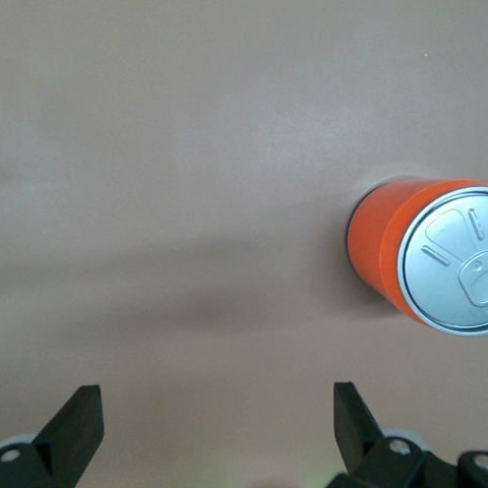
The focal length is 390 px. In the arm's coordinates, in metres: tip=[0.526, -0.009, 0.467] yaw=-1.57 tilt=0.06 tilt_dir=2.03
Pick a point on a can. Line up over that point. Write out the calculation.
Can: at (450, 254)
Where the gripper would land: (252, 239)
Offset right in the picture: about 0.221 m
Offset up in the picture: about 0.010 m (measured parallel to the ground, though from here the point appears below the landing spot)
Picture right, in the arm's axes = (cos(yaw), sin(yaw)) = (cos(-1.57), sin(-1.57)) = (0.001, -1.000)
Picture up, in the arm's axes = (-sin(yaw), cos(yaw)) = (1.000, 0.001)
Move = offset right * picture right + offset up * picture up = 0.221 * (0.001, -1.000) + 0.010 * (1.000, 0.001) = (0.010, -0.221) m
New position = tip + move = (0.526, -0.009) + (0.010, -0.221) = (0.536, -0.230) m
Length of the move = sqrt(0.010^2 + (-0.221)^2) = 0.221 m
Lined up to begin with (within 0.02 m)? 0.221 >= 0.02, so no
